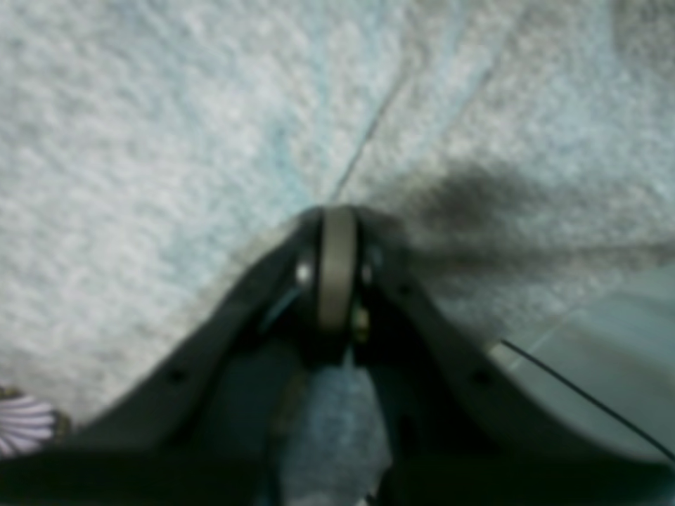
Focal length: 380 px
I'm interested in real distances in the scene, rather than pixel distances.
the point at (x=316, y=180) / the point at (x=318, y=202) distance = 0.7 centimetres
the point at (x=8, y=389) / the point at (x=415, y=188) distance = 12.6 centimetres
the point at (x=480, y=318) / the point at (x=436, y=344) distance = 6.1 centimetres
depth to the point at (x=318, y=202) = 11.3 centimetres
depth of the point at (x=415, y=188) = 11.6 centimetres
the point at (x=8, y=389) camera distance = 9.9 centimetres
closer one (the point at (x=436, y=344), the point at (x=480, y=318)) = the point at (x=436, y=344)
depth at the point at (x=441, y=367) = 6.5 centimetres
